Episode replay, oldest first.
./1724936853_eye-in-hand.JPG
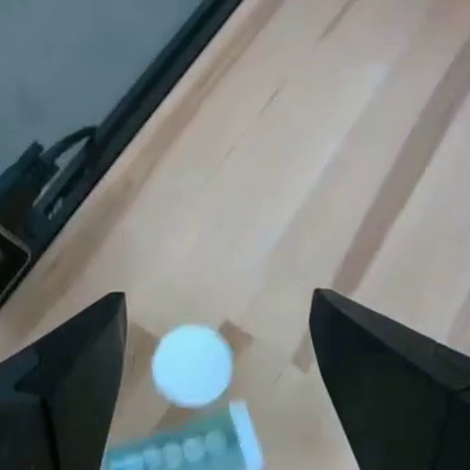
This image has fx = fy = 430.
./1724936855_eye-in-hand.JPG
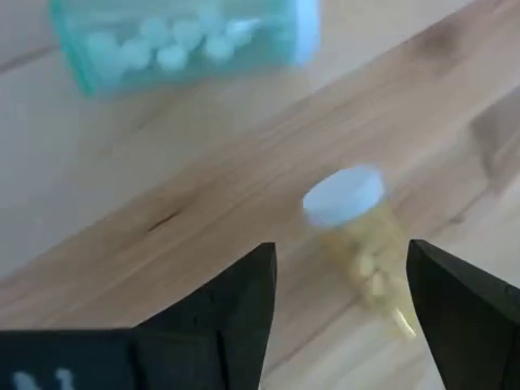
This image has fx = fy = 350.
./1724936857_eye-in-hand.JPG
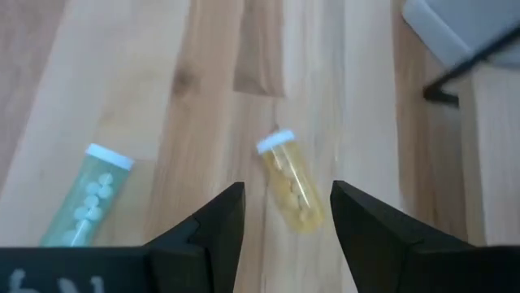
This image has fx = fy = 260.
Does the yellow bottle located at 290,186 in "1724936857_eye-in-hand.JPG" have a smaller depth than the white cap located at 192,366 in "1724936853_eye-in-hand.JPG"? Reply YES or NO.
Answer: NO
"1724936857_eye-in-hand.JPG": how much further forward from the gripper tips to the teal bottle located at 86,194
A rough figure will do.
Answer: 4 cm
